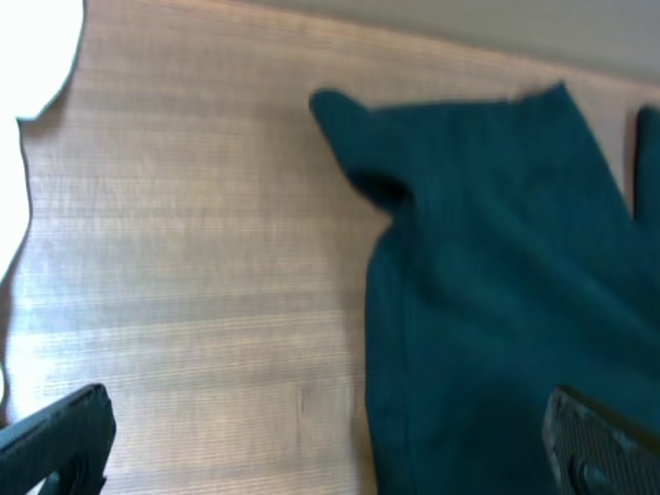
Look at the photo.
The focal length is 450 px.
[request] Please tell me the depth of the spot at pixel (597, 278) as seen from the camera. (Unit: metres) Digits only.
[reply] 0.364
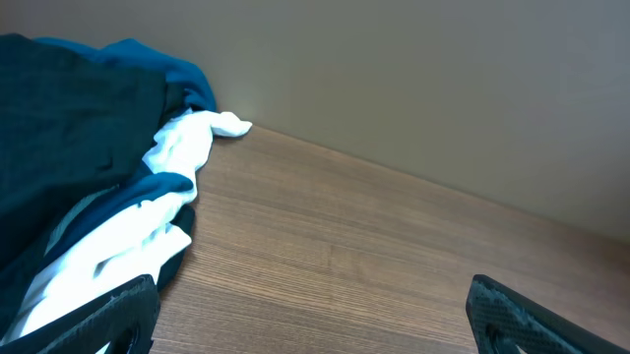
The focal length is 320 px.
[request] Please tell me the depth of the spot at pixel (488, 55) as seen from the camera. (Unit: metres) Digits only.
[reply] 0.523
